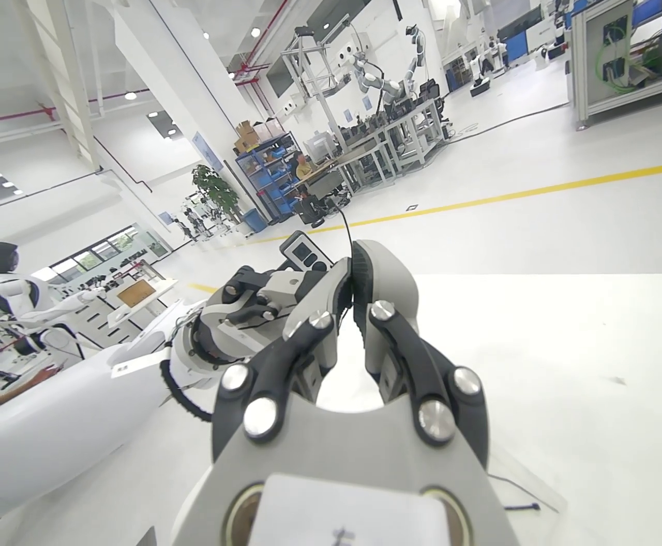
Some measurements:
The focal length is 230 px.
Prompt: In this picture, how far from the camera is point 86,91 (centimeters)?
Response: Around 485.3 centimeters.

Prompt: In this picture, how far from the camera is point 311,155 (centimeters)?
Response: Around 411.2 centimeters.

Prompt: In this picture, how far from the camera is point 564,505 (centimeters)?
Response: Around 20.7 centimeters.

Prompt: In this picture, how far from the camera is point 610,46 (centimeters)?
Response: Around 187.8 centimeters.

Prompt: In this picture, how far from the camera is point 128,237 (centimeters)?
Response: Around 581.2 centimeters.

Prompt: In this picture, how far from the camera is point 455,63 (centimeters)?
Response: Around 528.3 centimeters.

